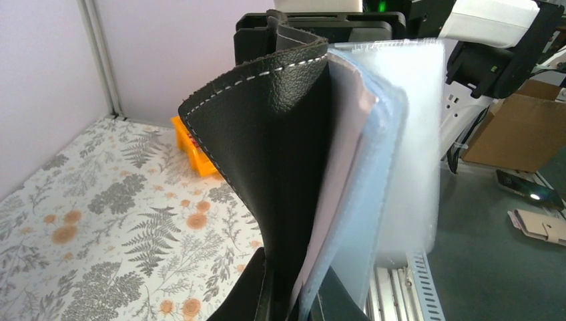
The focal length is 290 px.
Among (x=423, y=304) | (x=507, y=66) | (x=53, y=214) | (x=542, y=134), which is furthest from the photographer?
(x=542, y=134)

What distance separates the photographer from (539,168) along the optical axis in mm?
871

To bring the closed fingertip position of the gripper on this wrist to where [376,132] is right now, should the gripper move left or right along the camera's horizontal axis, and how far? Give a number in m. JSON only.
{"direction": "right", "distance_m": 0.016}

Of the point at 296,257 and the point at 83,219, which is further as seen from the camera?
the point at 83,219

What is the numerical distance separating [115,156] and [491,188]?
100.2cm

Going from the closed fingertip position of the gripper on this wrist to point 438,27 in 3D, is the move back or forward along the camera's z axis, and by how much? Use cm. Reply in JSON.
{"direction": "forward", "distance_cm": 15.3}

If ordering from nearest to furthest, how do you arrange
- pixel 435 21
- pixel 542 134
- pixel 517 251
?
1. pixel 435 21
2. pixel 517 251
3. pixel 542 134

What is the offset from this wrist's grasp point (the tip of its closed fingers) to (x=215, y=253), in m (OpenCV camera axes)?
(-0.131, 0.142, 0.452)

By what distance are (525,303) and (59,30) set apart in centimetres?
111.6

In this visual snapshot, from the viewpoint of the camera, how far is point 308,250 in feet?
0.26

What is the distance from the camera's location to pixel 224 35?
2.333ft

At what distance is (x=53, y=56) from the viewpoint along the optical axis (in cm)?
63.2

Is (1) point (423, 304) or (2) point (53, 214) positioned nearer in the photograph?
(1) point (423, 304)

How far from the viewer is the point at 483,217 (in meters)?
0.71

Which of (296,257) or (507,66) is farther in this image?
(507,66)

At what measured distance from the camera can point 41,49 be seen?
0.60 m

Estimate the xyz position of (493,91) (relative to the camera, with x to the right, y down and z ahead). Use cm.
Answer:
(29.6, -9.5, 40.4)

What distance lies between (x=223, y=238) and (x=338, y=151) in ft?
1.80

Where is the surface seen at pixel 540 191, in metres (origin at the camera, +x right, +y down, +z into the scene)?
(0.711, 0.088, 0.791)

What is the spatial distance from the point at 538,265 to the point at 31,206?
3.494 ft

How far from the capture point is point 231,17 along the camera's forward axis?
692 mm

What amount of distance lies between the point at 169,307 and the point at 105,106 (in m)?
0.64

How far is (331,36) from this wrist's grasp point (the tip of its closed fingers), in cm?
11.9

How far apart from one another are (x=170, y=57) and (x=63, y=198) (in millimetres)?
425

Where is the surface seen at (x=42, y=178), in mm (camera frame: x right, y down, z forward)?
(-531, 41, 628)

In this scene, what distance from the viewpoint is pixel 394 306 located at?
1.671 ft

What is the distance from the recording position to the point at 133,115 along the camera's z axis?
894 millimetres
